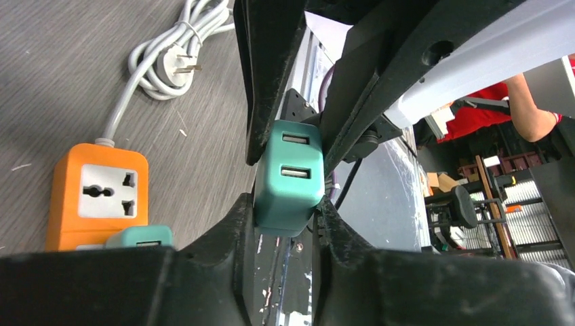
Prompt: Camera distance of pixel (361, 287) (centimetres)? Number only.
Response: 5

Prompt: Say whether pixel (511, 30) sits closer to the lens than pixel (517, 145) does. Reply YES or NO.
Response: YES

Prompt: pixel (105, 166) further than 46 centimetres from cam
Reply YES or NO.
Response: NO

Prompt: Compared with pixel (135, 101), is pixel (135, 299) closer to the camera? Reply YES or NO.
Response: YES

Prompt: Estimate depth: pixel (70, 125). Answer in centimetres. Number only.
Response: 21

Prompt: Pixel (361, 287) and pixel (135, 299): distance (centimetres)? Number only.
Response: 3

